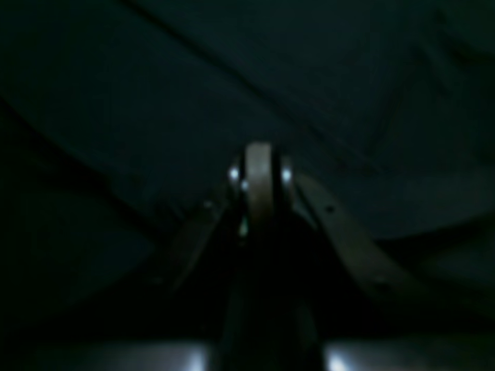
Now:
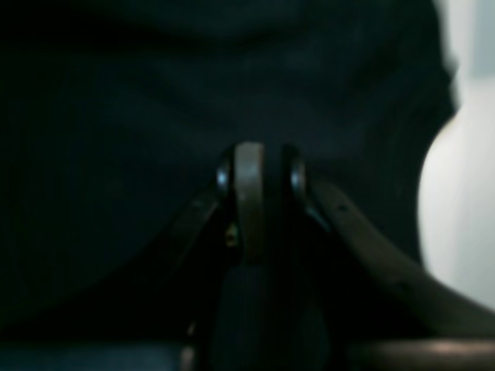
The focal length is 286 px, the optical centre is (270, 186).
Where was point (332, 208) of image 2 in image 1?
on the gripper
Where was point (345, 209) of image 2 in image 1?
on the gripper
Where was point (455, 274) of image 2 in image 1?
out of view
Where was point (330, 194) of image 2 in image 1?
on the gripper
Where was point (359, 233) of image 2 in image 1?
on the gripper
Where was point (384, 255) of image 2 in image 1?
on the gripper
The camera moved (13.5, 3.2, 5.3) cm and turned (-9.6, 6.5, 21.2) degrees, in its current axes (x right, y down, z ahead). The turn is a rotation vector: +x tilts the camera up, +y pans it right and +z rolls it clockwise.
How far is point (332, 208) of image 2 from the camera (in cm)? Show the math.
Match in image 1: it moves with the camera, so can't triangulate
Depth by eye ≈ 8.1 cm
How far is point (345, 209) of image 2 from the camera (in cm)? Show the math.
Match in image 1: it moves with the camera, so can't triangulate
Depth by eye ≈ 8.2 cm
